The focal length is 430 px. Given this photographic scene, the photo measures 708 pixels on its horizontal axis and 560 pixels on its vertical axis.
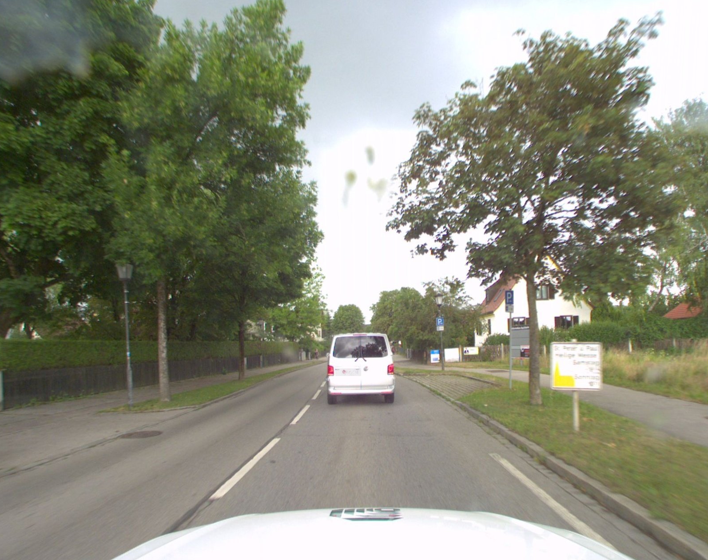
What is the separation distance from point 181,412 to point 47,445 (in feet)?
13.4

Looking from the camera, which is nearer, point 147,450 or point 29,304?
point 147,450

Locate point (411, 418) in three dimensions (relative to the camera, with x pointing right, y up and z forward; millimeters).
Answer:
(1242, -2972, 9040)

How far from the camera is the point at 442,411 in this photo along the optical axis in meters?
9.80

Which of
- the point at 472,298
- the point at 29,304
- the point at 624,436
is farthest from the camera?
the point at 472,298

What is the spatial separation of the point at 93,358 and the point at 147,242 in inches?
332

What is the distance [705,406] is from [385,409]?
7092 millimetres

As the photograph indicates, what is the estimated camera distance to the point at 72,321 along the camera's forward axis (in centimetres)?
1940

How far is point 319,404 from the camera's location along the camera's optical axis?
11739 millimetres

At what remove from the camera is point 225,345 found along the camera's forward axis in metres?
28.4

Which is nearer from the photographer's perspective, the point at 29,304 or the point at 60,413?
the point at 60,413

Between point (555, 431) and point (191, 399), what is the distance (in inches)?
442

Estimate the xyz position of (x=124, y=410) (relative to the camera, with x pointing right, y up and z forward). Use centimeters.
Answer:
(-642, -361, 1168)

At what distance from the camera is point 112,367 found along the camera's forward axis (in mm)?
16691

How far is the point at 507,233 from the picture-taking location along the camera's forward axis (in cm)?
743

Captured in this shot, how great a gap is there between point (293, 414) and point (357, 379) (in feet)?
6.15

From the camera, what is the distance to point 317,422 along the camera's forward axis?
891 centimetres

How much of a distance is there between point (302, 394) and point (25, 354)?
8325 millimetres

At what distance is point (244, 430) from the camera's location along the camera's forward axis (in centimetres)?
807

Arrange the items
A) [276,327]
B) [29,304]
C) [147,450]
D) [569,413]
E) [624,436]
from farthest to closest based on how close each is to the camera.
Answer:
1. [276,327]
2. [29,304]
3. [569,413]
4. [147,450]
5. [624,436]

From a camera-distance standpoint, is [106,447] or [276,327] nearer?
[106,447]

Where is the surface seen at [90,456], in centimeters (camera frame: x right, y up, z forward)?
(-420, -277, 659)

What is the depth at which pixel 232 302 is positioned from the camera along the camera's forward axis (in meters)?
25.9
